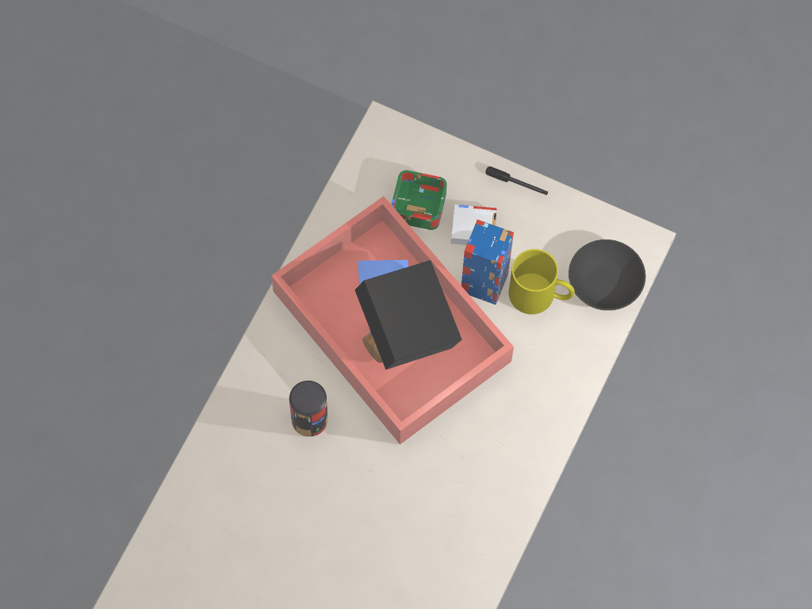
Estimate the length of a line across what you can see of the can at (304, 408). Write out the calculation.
True size: about 6.4 cm
Edge pixels: (290, 409), (327, 407)
Apparent size = sqrt((327 - 290)^2 + (409 - 407)^2) = 37 px
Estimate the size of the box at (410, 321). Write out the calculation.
True size: about 16.4 cm
Edge pixels: (391, 272), (424, 357)
Apparent size = sqrt((424 - 391)^2 + (357 - 272)^2) = 91 px
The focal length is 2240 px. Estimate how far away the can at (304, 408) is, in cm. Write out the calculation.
Distance = focal length * true size / apparent size = 2240 * 6.4 / 37 = 387.5 cm
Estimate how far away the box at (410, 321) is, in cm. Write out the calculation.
Distance = focal length * true size / apparent size = 2240 * 16.4 / 91 = 403.7 cm
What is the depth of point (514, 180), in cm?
423.4
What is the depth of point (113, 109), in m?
5.066
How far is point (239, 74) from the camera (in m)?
5.102
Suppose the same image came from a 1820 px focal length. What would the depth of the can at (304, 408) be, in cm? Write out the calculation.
Distance = focal length * true size / apparent size = 1820 * 6.4 / 37 = 314.8 cm
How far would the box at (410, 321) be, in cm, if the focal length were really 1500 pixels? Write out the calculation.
Distance = focal length * true size / apparent size = 1500 * 16.4 / 91 = 270.3 cm
